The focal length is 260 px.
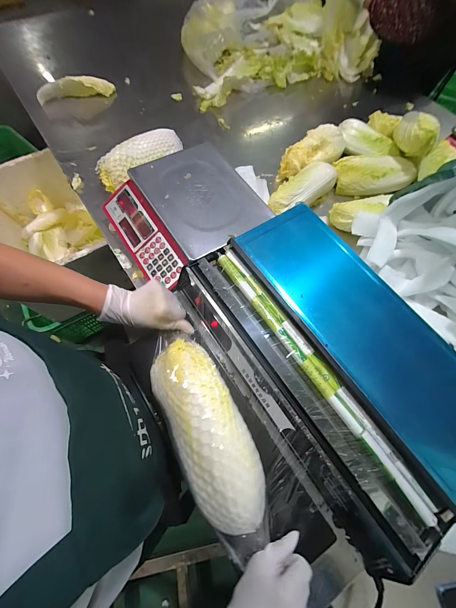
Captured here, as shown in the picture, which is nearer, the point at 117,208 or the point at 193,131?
the point at 117,208

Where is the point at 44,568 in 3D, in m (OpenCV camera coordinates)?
(-0.107, 0.155, 0.151)

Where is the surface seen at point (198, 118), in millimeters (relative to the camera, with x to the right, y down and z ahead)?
(-98, -618, 864)

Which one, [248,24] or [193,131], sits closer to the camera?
[193,131]

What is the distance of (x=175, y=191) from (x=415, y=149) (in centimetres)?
62.4

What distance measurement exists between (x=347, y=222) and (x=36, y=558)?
73.9 cm

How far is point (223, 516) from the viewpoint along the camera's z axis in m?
0.297

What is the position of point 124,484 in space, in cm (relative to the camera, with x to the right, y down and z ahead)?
(-9.4, 16.3, 23.5)

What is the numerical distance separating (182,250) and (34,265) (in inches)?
9.68

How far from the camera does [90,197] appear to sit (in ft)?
2.299

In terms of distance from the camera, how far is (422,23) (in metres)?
0.766

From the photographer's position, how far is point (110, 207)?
620 mm

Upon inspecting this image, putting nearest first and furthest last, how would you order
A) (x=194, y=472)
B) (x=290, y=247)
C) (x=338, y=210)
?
(x=194, y=472), (x=290, y=247), (x=338, y=210)

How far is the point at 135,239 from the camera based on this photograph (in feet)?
1.980

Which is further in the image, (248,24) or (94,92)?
(248,24)

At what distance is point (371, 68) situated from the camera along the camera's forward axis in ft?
3.329

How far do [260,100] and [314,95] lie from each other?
0.768 ft

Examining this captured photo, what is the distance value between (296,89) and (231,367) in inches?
43.76

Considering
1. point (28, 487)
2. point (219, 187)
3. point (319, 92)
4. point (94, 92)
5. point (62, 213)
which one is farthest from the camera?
point (62, 213)

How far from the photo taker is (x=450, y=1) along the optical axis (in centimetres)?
71.6

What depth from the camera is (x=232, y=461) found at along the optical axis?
1.019 feet

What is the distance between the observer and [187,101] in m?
0.901

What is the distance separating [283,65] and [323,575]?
1384 mm
